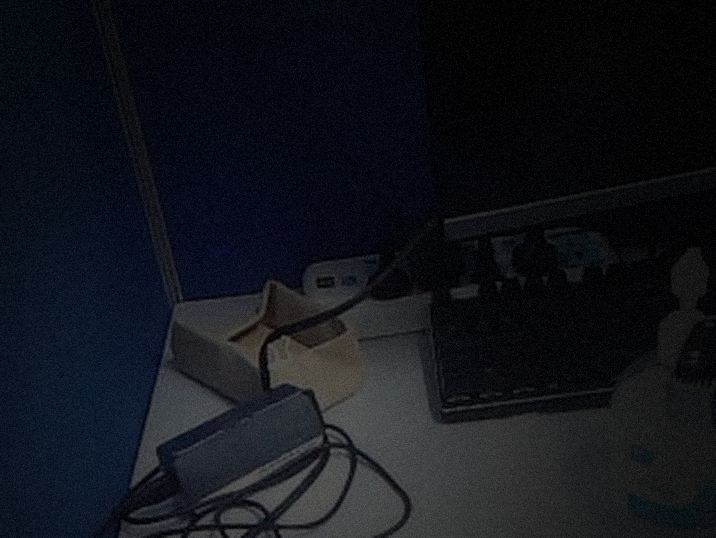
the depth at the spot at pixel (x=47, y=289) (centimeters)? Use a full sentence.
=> From the lens, the spot at pixel (x=47, y=289) is about 60.0 cm away.
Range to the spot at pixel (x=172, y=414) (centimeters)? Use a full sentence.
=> The spot at pixel (x=172, y=414) is at a depth of 79.5 cm.
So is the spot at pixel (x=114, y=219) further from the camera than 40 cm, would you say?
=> yes
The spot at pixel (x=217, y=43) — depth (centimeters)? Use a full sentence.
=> In camera coordinates, the spot at pixel (x=217, y=43) has a depth of 83.5 cm.
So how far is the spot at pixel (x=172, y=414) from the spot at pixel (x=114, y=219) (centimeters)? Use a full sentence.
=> The spot at pixel (x=114, y=219) lies at a distance from the spot at pixel (x=172, y=414) of about 15.7 cm.
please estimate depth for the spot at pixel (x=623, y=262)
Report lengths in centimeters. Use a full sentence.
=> The spot at pixel (x=623, y=262) is at a depth of 82.1 cm.
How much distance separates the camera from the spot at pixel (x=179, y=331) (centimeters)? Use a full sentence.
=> The camera is separated from the spot at pixel (x=179, y=331) by 82.0 cm.
